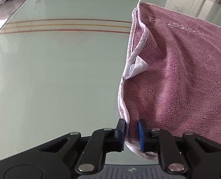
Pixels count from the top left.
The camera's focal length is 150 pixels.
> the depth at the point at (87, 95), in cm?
22.9 cm or so.
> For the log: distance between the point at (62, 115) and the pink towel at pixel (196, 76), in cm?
Estimated: 21.7 cm.
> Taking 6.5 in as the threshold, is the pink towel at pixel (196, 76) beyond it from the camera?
yes
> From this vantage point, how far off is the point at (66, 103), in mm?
Its depth is about 220 mm.
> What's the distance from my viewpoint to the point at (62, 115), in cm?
About 20.9 cm from the camera.
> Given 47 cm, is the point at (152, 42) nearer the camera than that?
yes
